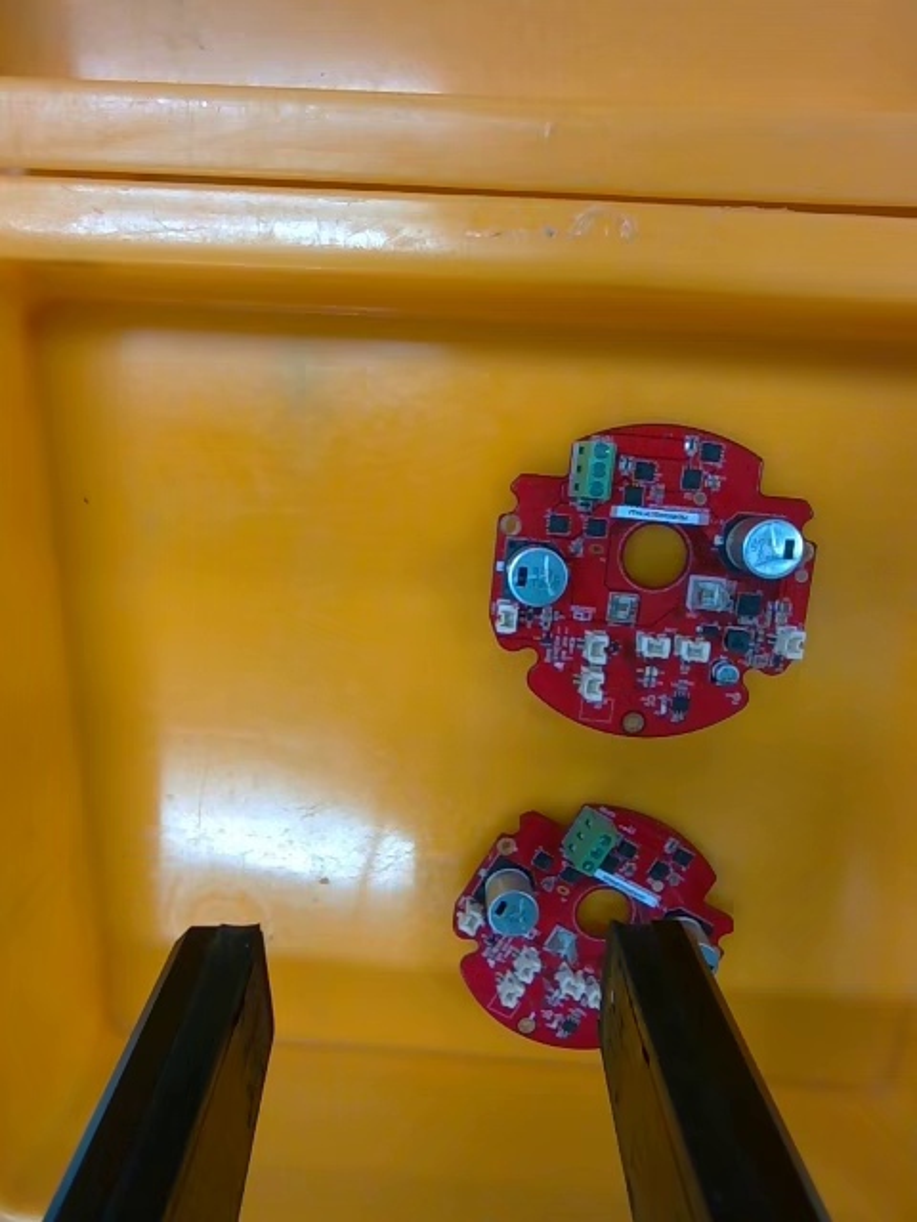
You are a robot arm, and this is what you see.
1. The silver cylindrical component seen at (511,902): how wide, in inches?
I'd put it at 0.6 in.
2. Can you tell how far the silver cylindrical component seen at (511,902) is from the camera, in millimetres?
The silver cylindrical component seen at (511,902) sits about 234 mm away.
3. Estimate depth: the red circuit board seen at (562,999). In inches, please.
It's 10.2 in away.
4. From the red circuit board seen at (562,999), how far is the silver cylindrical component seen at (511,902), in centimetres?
Approximately 5.4 cm.
